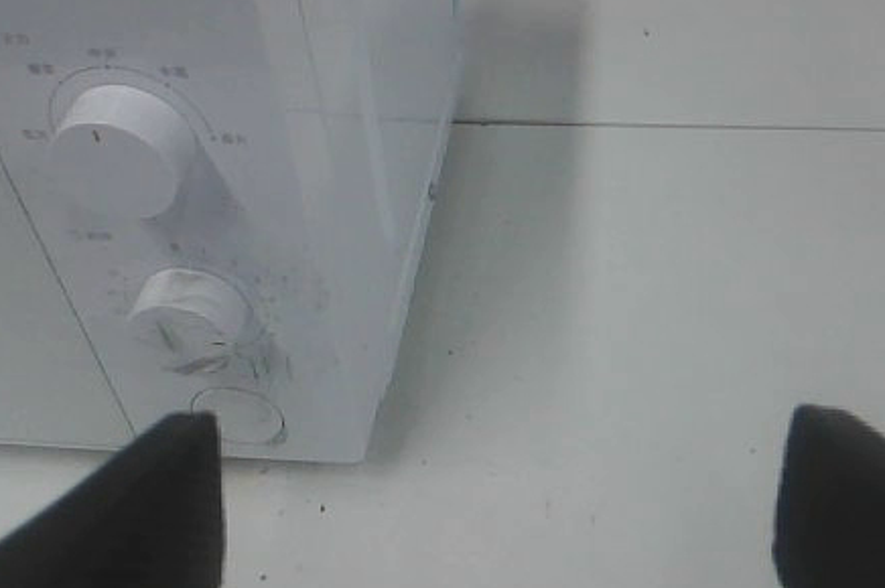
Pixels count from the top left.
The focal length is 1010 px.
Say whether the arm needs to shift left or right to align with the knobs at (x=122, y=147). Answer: Hmm, left.
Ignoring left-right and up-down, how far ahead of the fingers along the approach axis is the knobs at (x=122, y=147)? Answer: The knobs at (x=122, y=147) is 17.2 cm ahead.
